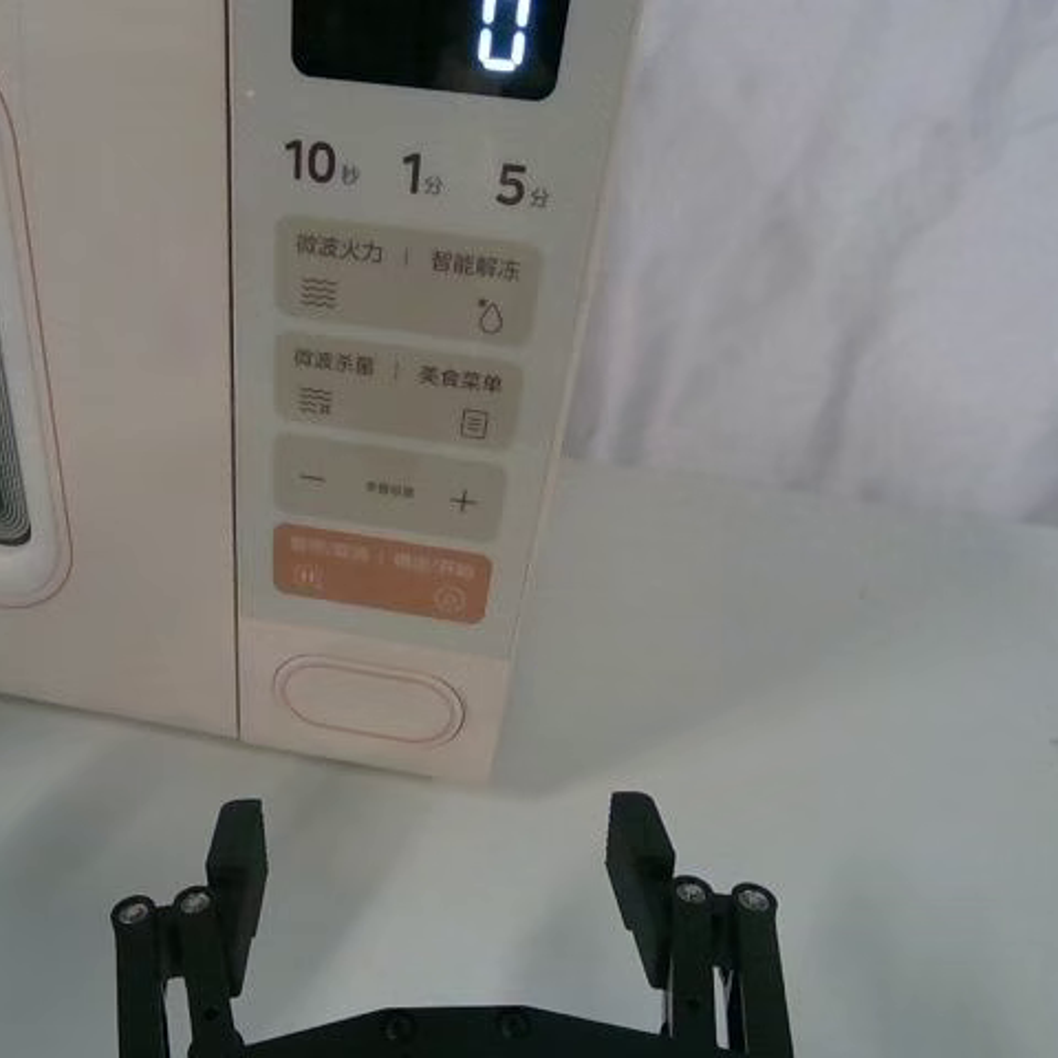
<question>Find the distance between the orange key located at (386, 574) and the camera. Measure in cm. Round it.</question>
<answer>24 centimeters</answer>
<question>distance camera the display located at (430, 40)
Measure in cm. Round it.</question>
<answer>17 centimeters</answer>
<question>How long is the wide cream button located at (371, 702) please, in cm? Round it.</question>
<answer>6 centimeters</answer>
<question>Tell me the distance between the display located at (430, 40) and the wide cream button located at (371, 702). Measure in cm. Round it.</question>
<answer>17 centimeters</answer>
